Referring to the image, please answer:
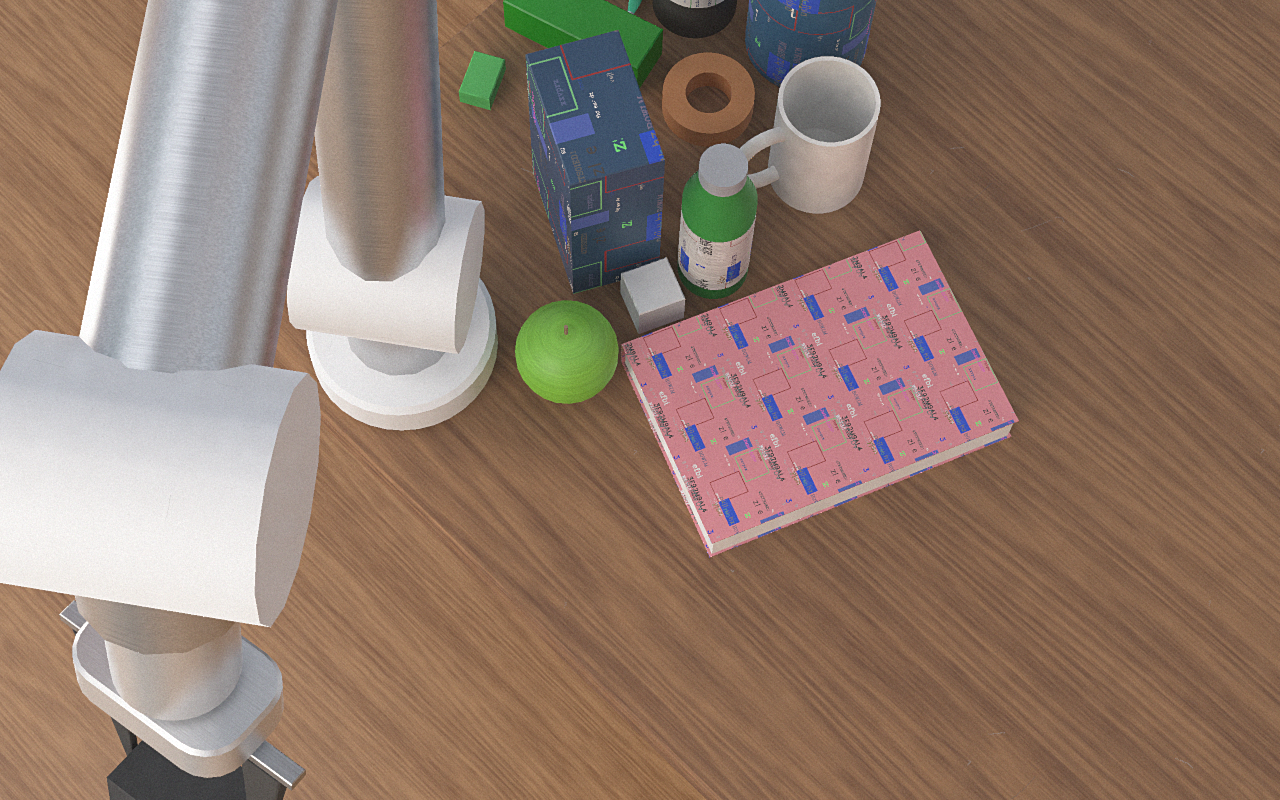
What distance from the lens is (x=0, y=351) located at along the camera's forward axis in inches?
97.40

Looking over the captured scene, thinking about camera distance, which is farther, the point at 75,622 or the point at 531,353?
the point at 531,353

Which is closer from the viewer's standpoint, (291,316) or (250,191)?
(250,191)

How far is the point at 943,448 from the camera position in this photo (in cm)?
141.6

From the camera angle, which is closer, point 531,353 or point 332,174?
point 332,174

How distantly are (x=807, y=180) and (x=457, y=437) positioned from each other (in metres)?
0.287

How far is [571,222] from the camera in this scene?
138.2 centimetres

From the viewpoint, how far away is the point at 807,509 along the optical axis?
4.641 feet

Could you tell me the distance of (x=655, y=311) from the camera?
144.8cm

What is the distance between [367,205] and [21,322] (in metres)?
1.354

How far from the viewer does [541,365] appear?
140.7 cm

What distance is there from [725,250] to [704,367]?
7.8 centimetres

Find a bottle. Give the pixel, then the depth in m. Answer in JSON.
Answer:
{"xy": [717, 224], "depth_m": 1.384}

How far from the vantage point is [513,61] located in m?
1.549

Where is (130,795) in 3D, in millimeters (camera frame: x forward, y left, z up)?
(1027, 236, -183)

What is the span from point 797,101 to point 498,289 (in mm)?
237

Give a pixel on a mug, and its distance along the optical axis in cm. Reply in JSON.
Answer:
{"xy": [824, 115], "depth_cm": 151.0}

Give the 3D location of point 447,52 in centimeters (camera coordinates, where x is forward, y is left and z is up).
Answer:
(155.0, 13.5, 24.3)

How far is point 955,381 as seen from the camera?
4.701 feet
